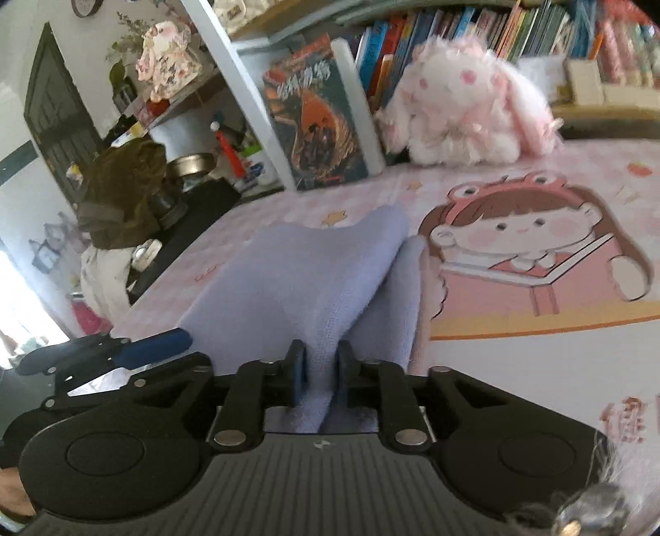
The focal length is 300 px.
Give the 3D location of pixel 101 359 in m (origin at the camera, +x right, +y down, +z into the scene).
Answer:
(-0.148, 0.058, 0.166)

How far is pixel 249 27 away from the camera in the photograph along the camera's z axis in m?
0.397

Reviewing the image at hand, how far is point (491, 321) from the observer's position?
0.559 feet

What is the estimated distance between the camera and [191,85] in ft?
1.727

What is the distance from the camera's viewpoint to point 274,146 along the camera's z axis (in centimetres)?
52.9

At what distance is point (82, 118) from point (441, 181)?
1.802 meters

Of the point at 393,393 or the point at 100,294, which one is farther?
the point at 100,294

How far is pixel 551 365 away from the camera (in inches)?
4.98

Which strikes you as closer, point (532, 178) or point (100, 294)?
point (532, 178)

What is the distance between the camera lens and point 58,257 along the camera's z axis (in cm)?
178.8

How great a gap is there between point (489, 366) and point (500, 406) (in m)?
0.104

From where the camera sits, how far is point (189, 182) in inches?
28.86

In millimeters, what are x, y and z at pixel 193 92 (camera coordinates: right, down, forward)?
(-300, -433, 599)

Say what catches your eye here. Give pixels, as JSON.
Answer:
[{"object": "cloth", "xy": [297, 280]}]

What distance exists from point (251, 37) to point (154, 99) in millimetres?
250

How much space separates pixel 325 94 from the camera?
0.401 m

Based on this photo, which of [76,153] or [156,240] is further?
[76,153]

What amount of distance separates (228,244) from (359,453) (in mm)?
469
